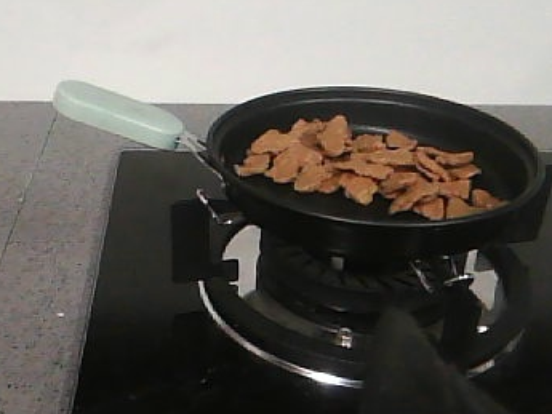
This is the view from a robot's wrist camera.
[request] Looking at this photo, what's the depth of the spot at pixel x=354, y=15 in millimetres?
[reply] 657 mm.
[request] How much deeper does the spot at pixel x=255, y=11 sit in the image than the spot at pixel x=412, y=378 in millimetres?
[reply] 539 mm.
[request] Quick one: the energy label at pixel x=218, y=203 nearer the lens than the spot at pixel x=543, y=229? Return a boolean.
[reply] I don't see any energy label in this image.
